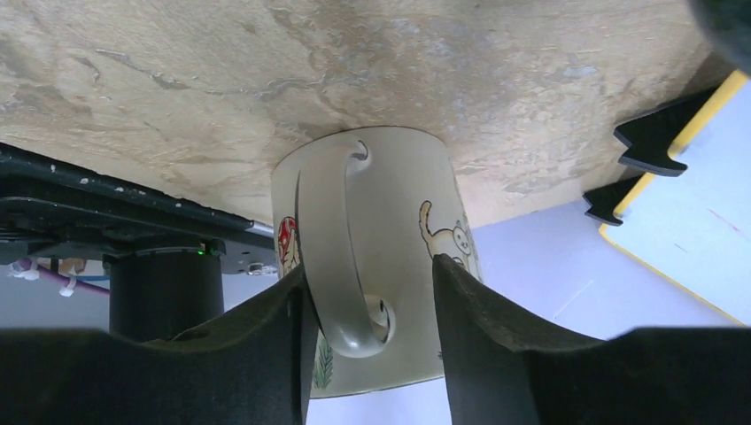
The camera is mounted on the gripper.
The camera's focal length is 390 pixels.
[INFO] the white mug at (368, 210) separation from fingertips (mm): 20
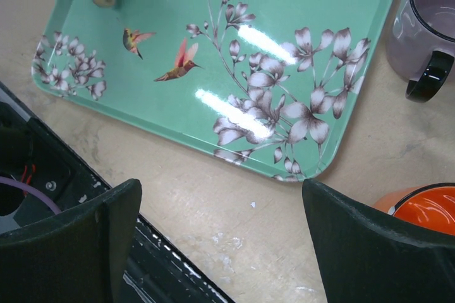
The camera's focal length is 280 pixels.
[INFO] the orange cup at (443, 206) separation from fingertips (mm): 220
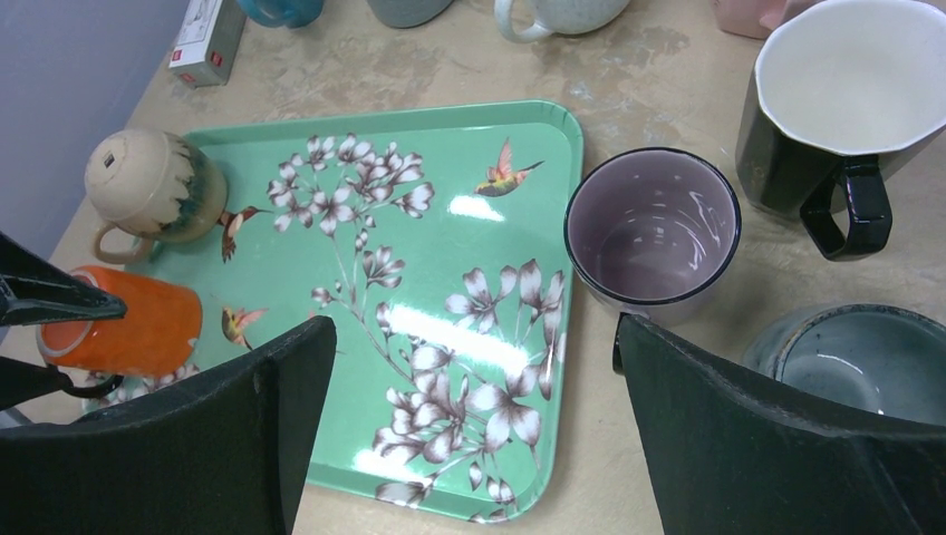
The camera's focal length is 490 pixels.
[INFO] the orange cup at (136, 344) separation from fingertips (mm): 384
